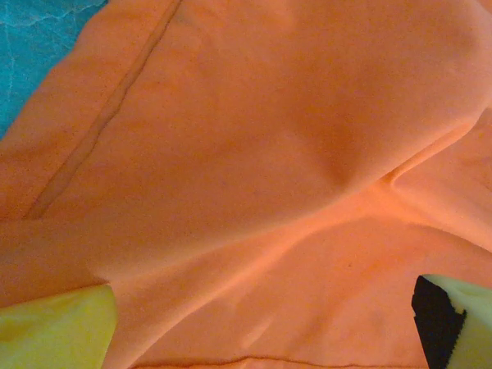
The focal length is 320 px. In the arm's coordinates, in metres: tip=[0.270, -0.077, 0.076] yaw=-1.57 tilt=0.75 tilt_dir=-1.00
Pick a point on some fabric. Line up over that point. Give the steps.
Fabric: at (280, 148)
Where the gripper would land: (195, 254)
Error right in the picture: about 0.047 m
Error up in the picture: about 0.042 m
Picture right, in the arm's axes = (cos(yaw), sin(yaw)) = (cos(-1.57), sin(-1.57)) = (0.001, -1.000)
Picture up, in the arm's axes = (-sin(yaw), cos(yaw)) = (1.000, 0.001)
Move = error right * picture right + error up * picture up = 0.047 * (0.001, -1.000) + 0.042 * (1.000, 0.001) = (0.042, -0.047) m
Goal = tip + move = (0.270, -0.077) + (0.042, -0.047) = (0.312, -0.124) m
Length of the move = sqrt(0.042^2 + (-0.047)^2) = 0.063 m
Lined up before moving (within 0.02 m)? 0.063 >= 0.02, so no
